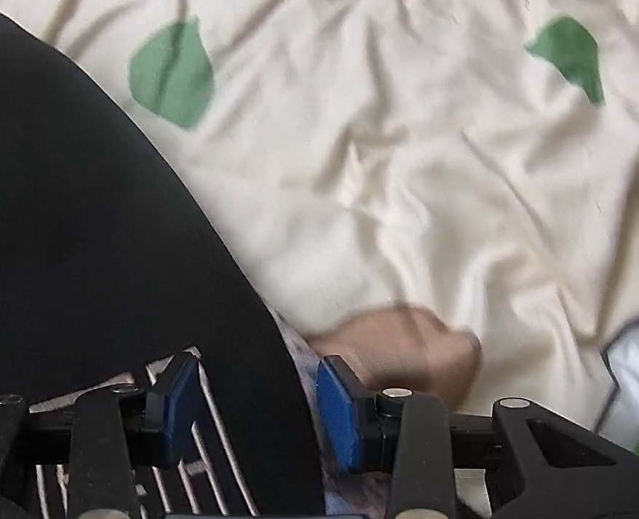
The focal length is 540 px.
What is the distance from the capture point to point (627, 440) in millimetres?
176

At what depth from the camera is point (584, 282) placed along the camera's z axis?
19.9 cm

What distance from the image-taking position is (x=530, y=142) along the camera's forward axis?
22.4 centimetres

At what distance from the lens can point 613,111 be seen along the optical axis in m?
0.230

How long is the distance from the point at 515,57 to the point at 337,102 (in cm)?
9.6

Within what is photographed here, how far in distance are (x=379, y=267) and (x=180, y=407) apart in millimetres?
126

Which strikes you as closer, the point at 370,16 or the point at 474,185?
the point at 474,185

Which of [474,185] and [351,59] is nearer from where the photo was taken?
[474,185]

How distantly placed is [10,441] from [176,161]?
201 mm

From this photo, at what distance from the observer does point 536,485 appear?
0.215 feet

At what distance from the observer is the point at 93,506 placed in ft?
0.191

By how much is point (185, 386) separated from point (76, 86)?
18.2cm

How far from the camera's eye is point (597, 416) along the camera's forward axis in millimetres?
176

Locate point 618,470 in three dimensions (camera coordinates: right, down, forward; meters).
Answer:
(0.044, 0.031, 0.066)

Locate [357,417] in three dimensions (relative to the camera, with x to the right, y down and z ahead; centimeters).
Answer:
(0.7, 3.0, 9.9)

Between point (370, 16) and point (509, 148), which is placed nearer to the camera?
point (509, 148)

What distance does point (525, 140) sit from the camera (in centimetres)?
22.5

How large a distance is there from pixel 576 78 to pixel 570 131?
0.036 meters

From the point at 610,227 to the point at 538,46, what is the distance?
108mm

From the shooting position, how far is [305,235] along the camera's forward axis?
0.740 feet

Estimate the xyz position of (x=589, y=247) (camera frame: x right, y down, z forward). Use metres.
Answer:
(0.109, -0.004, 0.201)
